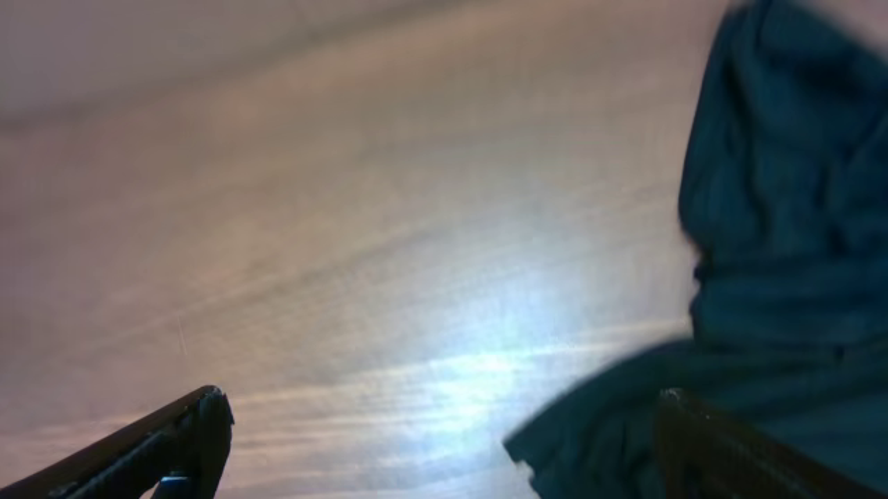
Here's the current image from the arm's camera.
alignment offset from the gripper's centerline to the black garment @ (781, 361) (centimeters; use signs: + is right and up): 24.4, -13.6
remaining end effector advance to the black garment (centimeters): 18.7
